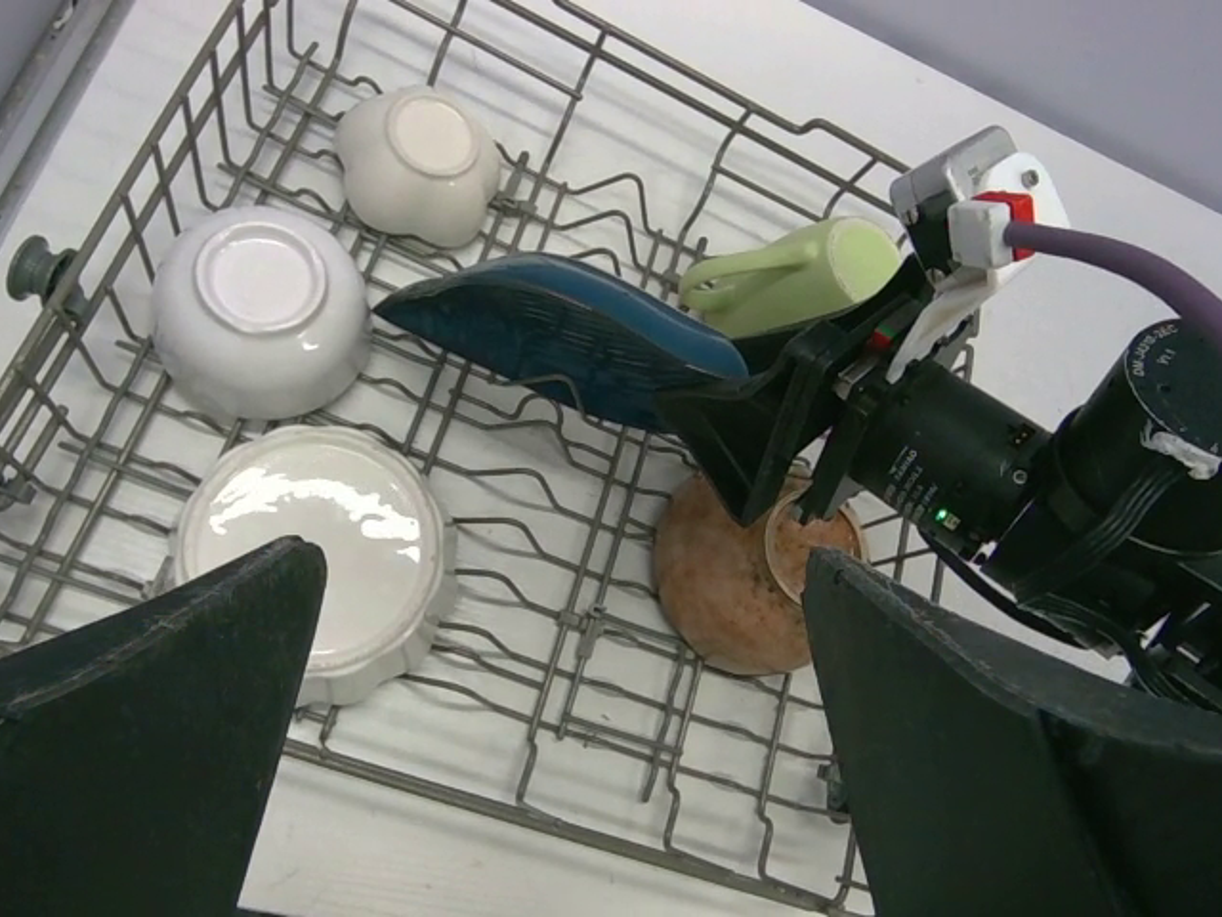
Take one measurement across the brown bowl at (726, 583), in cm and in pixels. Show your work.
Actual size ≈ 11.6 cm
Edges: (701, 656), (797, 467)
Size in the image = √((797 - 701)² + (656 - 467)²) = 212 px
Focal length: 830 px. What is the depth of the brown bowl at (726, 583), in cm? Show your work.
Depth = focal length × actual size / size in the image = 830 × 11.6 / 212 = 45.4 cm
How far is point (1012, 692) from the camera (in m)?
0.081
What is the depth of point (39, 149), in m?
0.444
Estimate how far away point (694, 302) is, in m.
0.509
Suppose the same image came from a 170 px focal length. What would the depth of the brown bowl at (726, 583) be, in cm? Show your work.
Depth = focal length × actual size / size in the image = 170 × 11.6 / 212 = 9.3 cm
